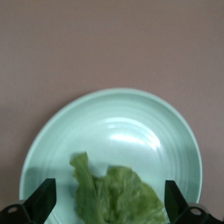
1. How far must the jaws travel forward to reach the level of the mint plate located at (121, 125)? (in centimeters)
4.7cm
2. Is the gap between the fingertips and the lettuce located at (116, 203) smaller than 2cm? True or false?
False
